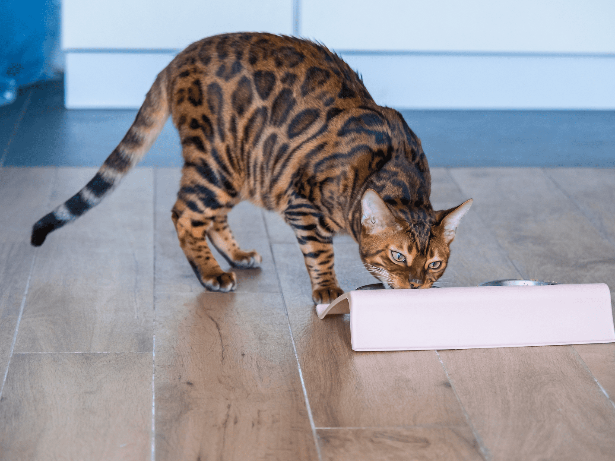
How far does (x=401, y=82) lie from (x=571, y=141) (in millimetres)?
1061

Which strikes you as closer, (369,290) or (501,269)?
(369,290)

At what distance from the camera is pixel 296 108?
2.31 meters

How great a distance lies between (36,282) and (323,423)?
46.0 inches

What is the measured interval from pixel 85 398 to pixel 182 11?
287 centimetres

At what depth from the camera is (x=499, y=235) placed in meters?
2.93

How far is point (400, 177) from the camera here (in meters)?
2.17

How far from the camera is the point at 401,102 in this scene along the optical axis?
4.60m

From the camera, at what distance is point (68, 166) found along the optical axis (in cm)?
352

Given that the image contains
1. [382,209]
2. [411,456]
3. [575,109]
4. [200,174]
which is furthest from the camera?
[575,109]

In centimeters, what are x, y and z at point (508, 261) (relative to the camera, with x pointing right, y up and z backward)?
(73, -11, -271)

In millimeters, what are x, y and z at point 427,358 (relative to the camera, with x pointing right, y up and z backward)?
(331, -353, -2063)

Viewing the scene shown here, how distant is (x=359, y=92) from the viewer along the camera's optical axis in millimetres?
2364

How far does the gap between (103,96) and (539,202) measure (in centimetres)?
257

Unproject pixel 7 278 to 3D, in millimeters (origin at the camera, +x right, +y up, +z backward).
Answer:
(-976, -157, -2445)

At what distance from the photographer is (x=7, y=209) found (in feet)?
9.80

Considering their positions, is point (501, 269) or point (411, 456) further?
point (501, 269)

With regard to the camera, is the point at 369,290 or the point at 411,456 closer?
the point at 411,456

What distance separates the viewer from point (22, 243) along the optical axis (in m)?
2.70

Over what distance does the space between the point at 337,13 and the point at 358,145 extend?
2.24m

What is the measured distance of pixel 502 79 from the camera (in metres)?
4.63

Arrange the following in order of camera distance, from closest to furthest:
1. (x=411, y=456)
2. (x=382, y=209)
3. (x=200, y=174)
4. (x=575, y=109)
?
(x=411, y=456)
(x=382, y=209)
(x=200, y=174)
(x=575, y=109)

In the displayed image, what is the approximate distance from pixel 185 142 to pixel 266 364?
0.78 meters
